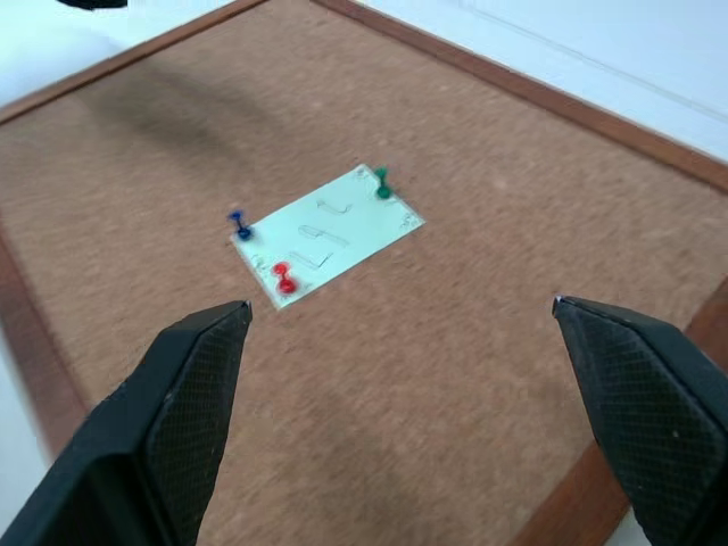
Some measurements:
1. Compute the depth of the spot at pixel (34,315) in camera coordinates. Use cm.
19.4 cm or so.
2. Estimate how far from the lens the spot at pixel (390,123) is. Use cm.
It's 24.7 cm away.
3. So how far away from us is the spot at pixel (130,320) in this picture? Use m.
Close to 0.187 m.
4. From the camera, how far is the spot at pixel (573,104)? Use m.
Around 0.242 m.
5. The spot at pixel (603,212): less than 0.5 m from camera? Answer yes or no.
Yes.
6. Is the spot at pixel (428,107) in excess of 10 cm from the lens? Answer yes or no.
Yes.
